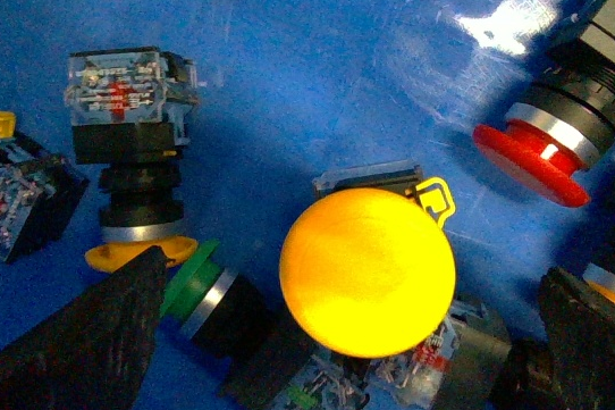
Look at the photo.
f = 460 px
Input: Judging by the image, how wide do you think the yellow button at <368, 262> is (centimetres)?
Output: Just about 3.7 cm.
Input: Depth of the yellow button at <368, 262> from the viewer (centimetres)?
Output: Maybe 9.6 cm.
